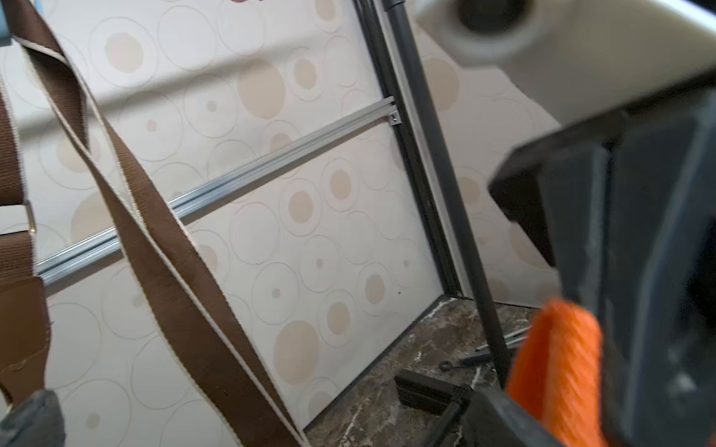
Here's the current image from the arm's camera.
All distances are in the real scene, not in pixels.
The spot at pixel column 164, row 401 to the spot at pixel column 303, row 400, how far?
around 26.8 centimetres
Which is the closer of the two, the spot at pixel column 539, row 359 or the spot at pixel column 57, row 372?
the spot at pixel column 539, row 359
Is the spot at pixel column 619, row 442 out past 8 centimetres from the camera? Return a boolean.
true
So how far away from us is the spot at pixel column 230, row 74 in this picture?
around 67.9 centimetres
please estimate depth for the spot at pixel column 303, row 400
around 79.4 centimetres
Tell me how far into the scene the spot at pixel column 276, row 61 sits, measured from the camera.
around 75.1 centimetres
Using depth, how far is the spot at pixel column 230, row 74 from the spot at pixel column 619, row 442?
around 69.7 centimetres
